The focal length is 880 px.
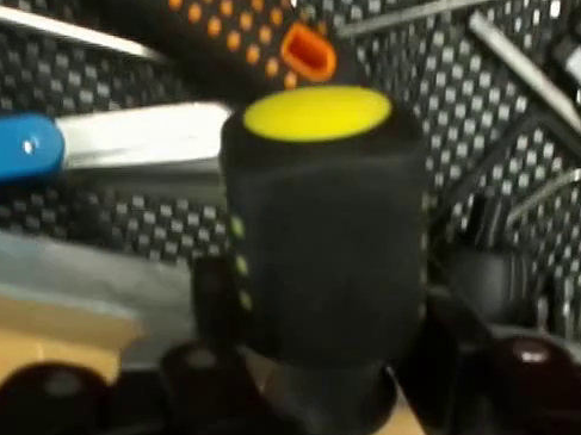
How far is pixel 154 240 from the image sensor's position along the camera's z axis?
0.288m

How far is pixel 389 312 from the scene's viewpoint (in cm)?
14.4

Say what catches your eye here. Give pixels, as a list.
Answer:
- orange-dotted handle [224,5]

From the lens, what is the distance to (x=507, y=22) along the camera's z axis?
31.0 centimetres

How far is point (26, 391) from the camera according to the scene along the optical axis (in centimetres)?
11.2

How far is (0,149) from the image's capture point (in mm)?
255
